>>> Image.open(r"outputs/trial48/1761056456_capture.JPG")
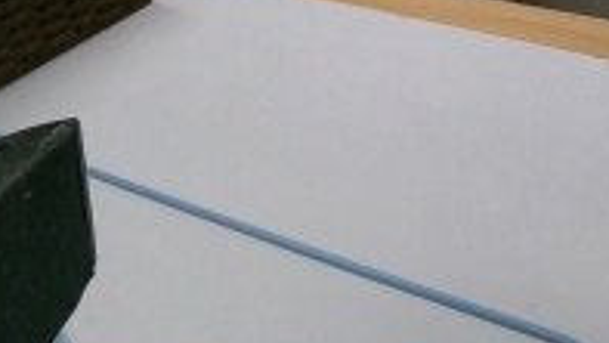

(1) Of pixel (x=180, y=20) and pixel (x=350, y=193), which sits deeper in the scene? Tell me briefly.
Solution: Pixel (x=180, y=20) is the more distant one.
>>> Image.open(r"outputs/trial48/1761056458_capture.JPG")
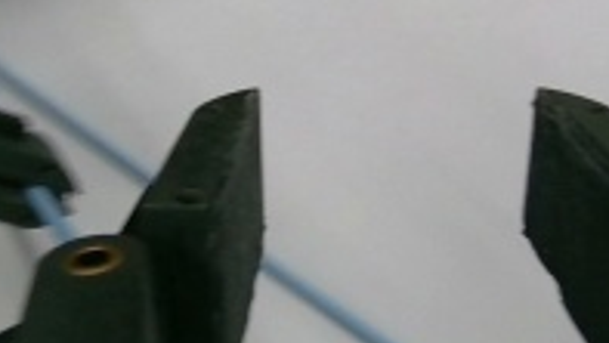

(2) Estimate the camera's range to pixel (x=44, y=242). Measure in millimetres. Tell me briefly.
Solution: Somewhere near 249 millimetres.
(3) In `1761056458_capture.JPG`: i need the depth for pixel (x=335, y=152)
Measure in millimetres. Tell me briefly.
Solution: Somewhere near 267 millimetres.
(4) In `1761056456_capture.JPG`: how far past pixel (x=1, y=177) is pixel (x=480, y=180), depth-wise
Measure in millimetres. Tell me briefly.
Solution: About 284 millimetres.
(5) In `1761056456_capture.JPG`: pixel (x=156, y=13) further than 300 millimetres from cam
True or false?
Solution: True.
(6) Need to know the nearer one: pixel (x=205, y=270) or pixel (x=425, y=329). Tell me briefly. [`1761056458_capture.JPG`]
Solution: Closer: pixel (x=205, y=270)
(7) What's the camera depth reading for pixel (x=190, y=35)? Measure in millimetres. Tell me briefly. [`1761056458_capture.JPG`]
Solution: Roughly 307 millimetres from the viewpoint.
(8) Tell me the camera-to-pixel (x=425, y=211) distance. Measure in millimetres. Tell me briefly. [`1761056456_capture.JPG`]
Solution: Approximately 346 millimetres.
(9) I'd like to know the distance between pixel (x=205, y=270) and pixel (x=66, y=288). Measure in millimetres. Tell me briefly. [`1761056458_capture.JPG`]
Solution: About 14 millimetres, straight-line.
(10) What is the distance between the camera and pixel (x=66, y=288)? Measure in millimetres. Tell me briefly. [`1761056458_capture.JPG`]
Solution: 68 millimetres, roughly.
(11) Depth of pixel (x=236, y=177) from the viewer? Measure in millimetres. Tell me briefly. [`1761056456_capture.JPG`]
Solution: Approximately 388 millimetres.
